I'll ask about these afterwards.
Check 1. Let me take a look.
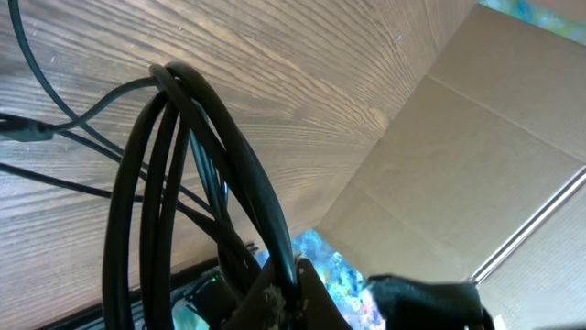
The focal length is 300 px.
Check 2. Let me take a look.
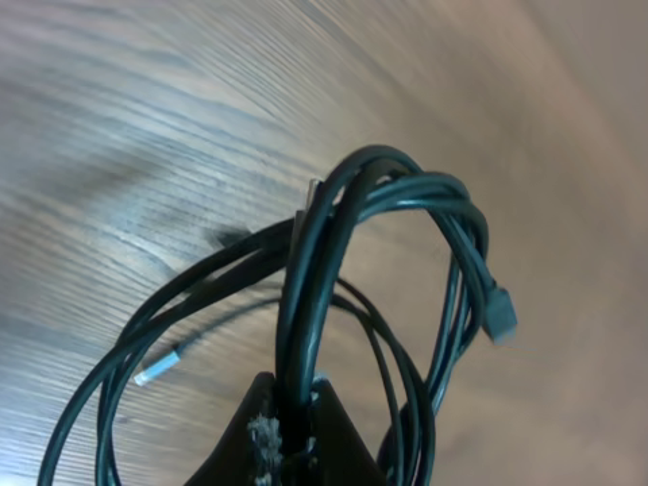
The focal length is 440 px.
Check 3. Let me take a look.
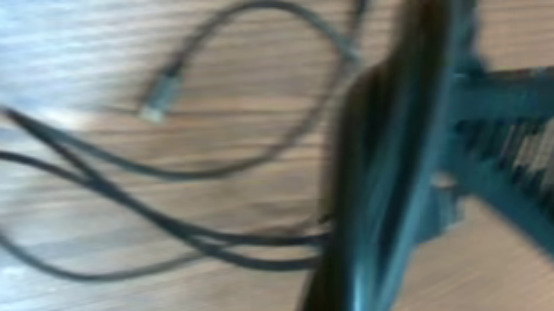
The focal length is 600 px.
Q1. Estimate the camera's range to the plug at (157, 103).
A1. 35.2 cm.

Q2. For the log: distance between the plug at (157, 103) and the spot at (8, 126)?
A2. 8.1 cm.

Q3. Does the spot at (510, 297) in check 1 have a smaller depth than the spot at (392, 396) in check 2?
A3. No.

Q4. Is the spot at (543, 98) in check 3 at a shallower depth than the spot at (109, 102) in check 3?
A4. Yes.

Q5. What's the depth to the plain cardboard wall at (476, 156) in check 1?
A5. 78.8 cm.

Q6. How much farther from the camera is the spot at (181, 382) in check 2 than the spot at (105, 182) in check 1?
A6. 4.2 cm.

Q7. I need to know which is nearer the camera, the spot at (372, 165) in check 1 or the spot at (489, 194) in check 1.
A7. The spot at (489, 194) in check 1.

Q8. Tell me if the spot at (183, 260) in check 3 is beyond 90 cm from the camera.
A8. No.

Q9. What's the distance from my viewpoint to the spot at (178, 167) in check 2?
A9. 29.0 cm.

